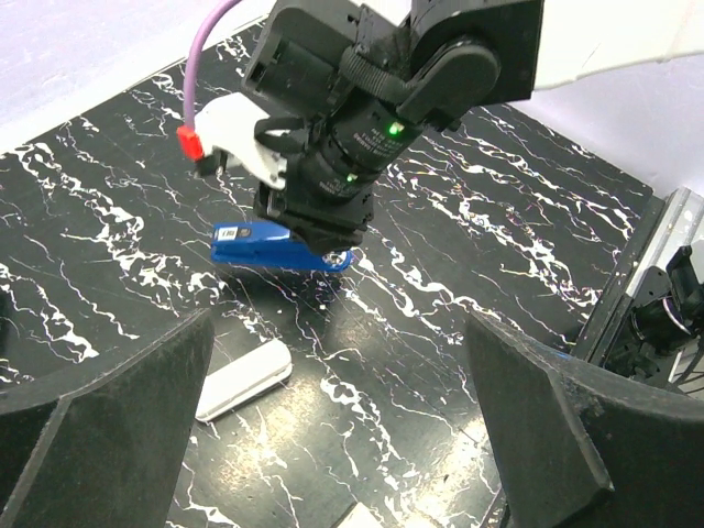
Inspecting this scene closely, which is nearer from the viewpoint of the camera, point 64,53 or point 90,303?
point 90,303

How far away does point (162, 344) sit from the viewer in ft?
0.359

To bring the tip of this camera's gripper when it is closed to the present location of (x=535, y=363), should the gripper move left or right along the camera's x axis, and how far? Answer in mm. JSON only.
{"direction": "right", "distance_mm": 44}

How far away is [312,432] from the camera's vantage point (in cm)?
42.5

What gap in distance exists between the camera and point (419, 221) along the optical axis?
22.75 inches

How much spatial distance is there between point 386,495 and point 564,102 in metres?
0.653

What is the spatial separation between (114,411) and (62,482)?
17 millimetres

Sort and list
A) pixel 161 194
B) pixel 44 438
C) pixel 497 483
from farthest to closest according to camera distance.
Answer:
pixel 161 194 > pixel 497 483 > pixel 44 438

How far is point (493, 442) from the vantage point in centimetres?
12.2

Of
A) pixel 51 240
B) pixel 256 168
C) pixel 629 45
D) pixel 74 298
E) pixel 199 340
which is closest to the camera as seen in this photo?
pixel 199 340

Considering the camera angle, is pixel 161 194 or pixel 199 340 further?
pixel 161 194

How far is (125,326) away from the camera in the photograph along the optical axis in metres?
0.455

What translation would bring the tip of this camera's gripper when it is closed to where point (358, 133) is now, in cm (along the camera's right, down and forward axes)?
(1.1, -10.6, 13.3)

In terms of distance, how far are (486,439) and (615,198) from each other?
1.439 feet

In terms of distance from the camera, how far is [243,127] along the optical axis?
0.313m

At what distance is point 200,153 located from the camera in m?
0.303

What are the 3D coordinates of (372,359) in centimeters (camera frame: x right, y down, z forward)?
(3.1, 10.0, 47.1)

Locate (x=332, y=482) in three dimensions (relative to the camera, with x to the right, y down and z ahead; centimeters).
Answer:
(-1.1, 20.3, 40.5)

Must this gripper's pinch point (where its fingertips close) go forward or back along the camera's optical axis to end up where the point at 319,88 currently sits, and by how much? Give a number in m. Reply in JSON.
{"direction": "forward", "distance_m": 0.108}

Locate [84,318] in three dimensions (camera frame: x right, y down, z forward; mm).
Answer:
(-276, 54, 454)

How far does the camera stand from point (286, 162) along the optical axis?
0.337 metres

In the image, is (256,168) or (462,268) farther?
(462,268)

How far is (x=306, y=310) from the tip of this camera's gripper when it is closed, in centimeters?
34.5

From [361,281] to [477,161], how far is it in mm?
286

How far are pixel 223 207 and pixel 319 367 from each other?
9.49 inches

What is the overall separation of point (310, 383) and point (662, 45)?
0.384 meters

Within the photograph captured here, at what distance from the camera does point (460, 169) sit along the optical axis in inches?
25.09
